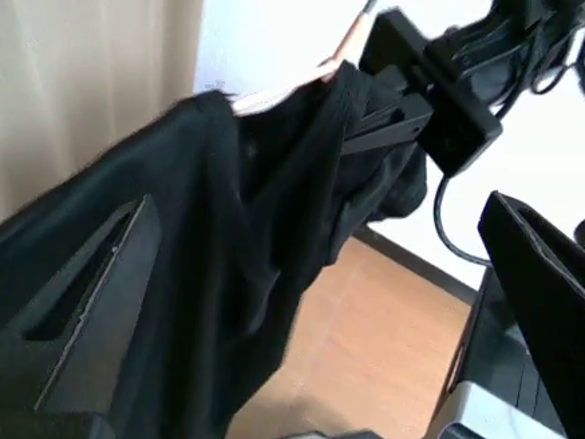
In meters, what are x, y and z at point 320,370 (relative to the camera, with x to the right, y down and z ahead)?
(0.088, 0.459, 1.310)

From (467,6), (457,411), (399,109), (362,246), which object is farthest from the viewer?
(362,246)

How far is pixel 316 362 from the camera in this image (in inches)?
52.18

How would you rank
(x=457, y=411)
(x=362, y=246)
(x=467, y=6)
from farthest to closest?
(x=362, y=246)
(x=467, y=6)
(x=457, y=411)

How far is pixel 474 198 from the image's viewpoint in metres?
1.284

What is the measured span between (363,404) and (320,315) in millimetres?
306

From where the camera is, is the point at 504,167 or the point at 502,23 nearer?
the point at 502,23

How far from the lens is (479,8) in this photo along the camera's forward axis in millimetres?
958

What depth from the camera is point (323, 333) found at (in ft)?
4.564

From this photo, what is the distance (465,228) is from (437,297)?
0.343 meters

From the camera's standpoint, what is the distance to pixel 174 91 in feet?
4.136

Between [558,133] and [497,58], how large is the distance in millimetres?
943

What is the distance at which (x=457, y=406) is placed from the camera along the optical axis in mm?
453

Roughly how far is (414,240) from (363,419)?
0.626 m

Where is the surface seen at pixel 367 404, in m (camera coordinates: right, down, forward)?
(0.225, 0.552, 1.274)

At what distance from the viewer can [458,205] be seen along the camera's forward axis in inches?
52.07

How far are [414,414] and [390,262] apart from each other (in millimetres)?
551

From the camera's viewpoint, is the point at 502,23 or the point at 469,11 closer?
the point at 502,23

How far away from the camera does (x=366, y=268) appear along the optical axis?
160.3 cm

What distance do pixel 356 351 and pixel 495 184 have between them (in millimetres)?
660

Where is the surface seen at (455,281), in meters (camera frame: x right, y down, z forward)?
(0.594, 0.225, 1.559)

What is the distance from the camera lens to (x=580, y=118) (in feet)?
3.350

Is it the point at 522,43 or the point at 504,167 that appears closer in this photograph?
the point at 522,43
